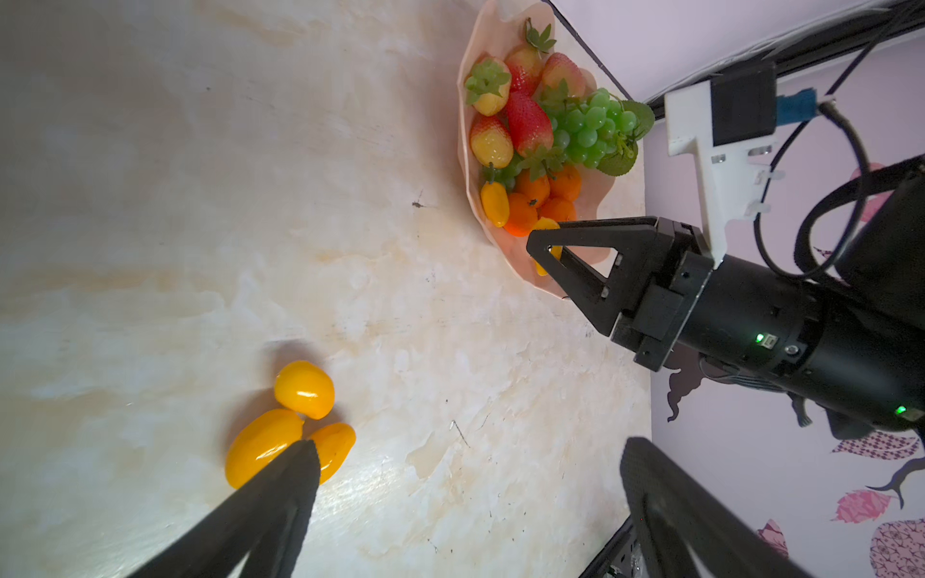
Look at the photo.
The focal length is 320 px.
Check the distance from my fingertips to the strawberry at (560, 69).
About 30.2 cm straight-line.
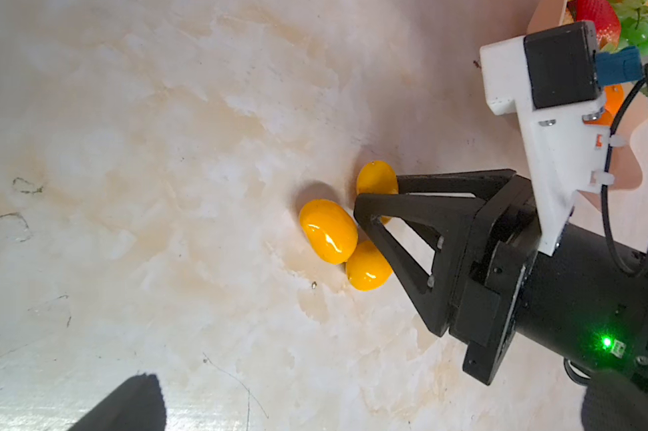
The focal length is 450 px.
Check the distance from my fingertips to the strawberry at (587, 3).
About 38.0 cm straight-line.
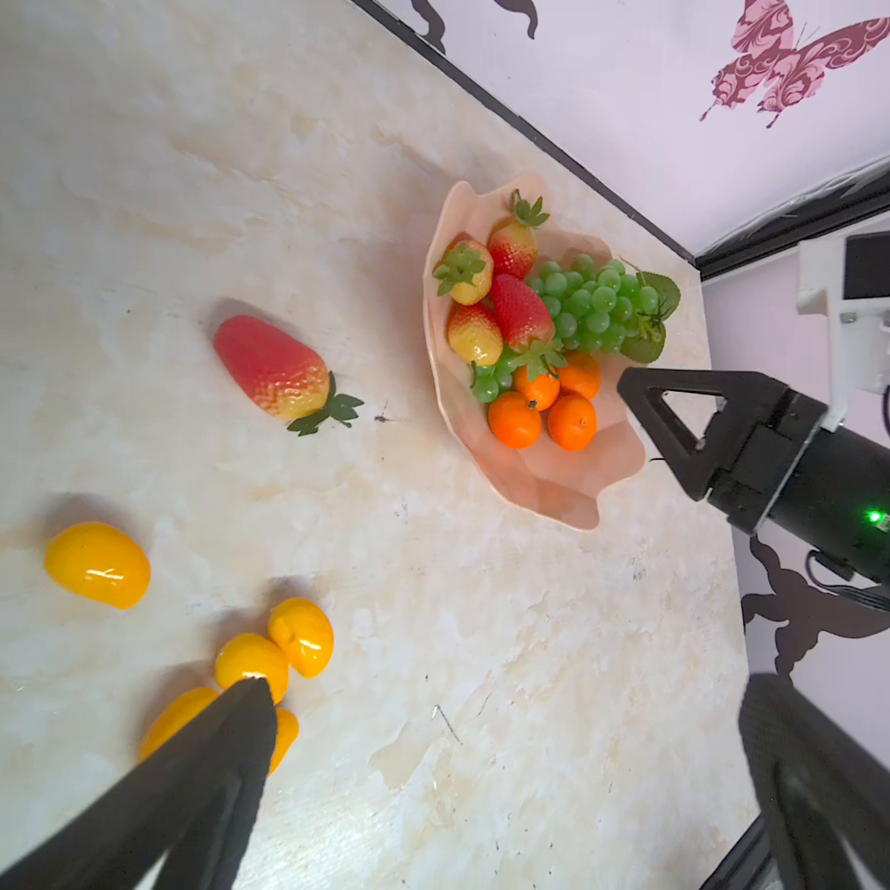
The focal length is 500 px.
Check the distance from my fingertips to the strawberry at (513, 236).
About 32.7 cm straight-line.
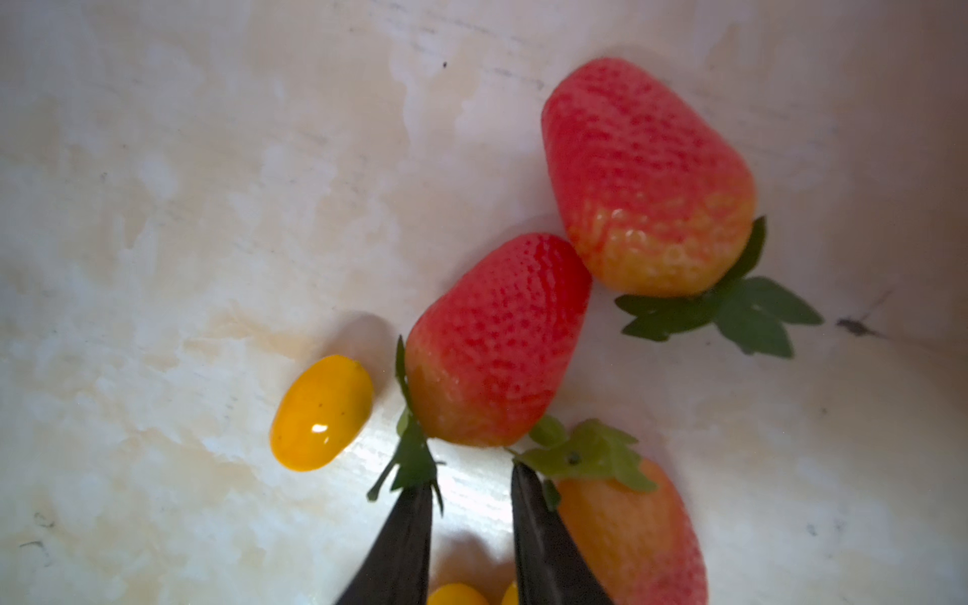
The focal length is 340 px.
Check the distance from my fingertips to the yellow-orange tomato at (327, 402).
About 4.8 cm straight-line.
